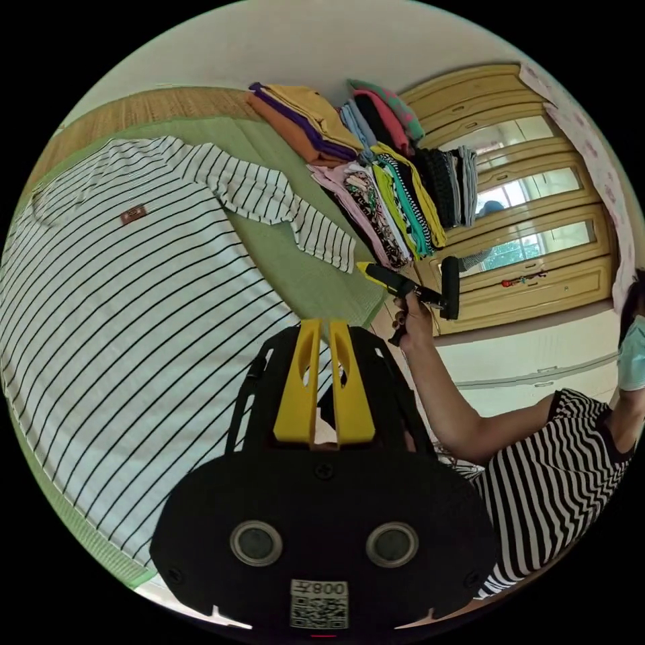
- depth of pixel (185, 296)
No need to be exact.
- 11 inches
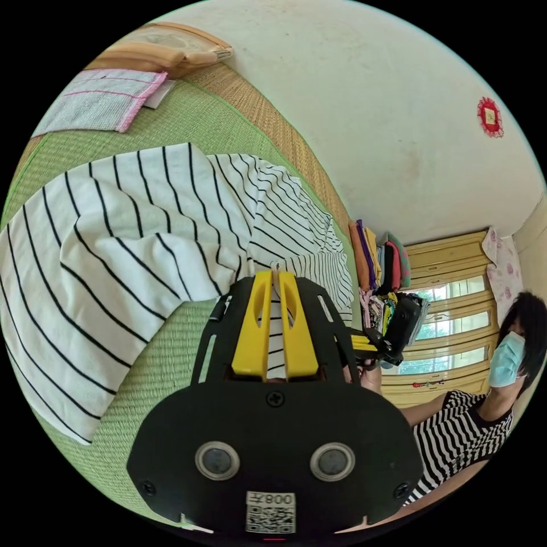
- depth of pixel (350, 199)
No need to be exact.
- 44 inches
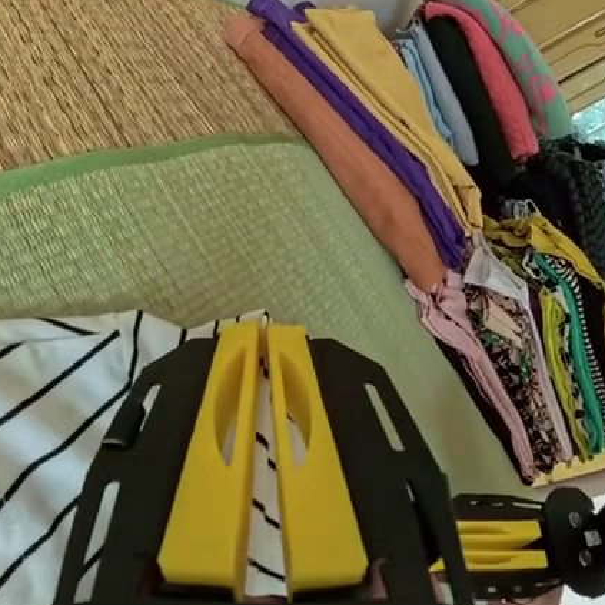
- depth of pixel (59, 376)
No need to be exact.
- 9 inches
